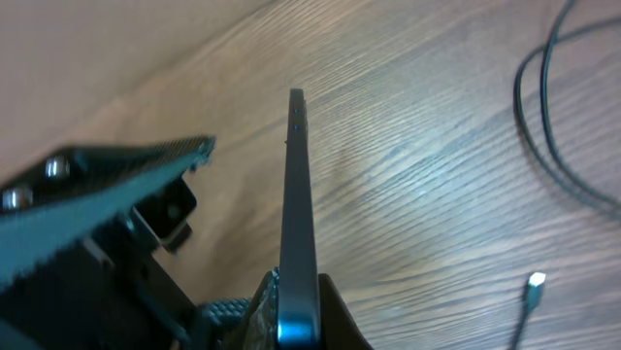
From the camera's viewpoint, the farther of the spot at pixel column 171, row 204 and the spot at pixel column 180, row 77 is the spot at pixel column 180, row 77.
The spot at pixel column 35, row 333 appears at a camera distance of 11.1 cm.
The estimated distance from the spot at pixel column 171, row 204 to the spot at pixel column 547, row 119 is 33.5 cm.
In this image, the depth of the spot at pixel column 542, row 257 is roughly 27.7 cm.
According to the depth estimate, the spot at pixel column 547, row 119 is 29.3 cm from the camera.
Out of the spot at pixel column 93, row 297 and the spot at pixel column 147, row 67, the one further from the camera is the spot at pixel column 147, row 67.
